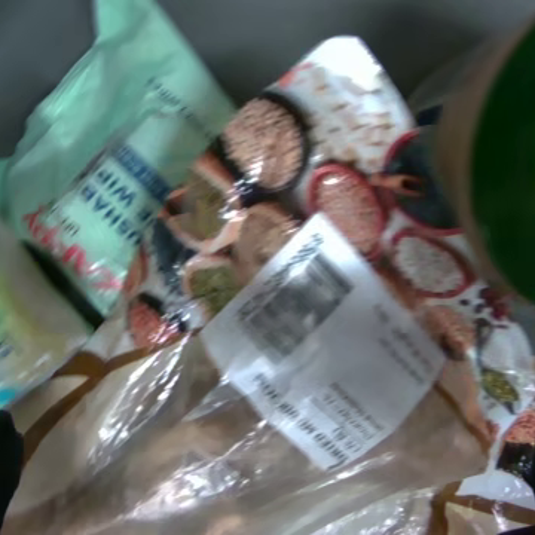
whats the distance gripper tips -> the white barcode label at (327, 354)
2.5 cm
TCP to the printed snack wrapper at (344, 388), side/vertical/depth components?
right 2.1 cm / up 0.0 cm / forward 1.5 cm
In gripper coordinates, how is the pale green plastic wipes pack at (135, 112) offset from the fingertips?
left 2.9 cm / up 5.4 cm / forward 5.6 cm
